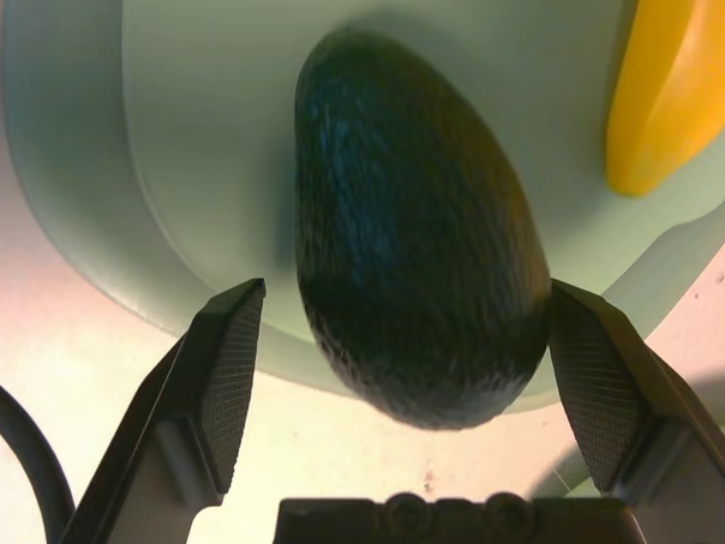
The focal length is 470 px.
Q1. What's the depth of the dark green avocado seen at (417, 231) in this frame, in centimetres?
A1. 10

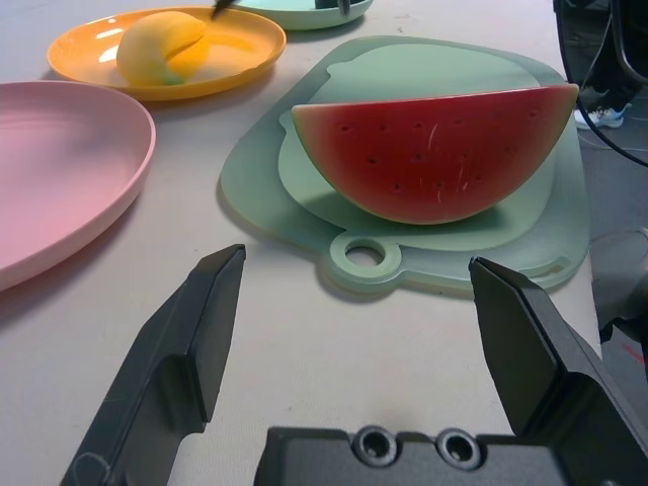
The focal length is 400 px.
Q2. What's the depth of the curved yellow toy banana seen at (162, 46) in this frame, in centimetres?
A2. 31

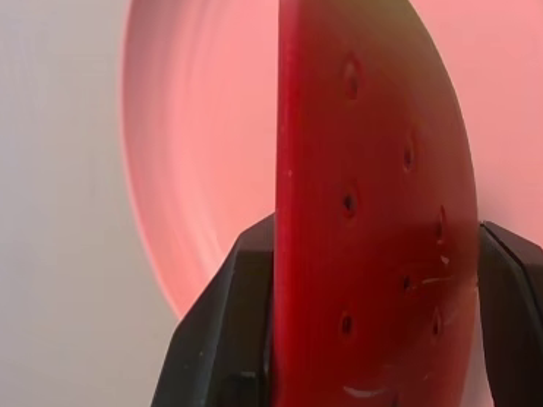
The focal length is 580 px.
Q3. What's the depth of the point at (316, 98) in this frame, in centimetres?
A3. 8

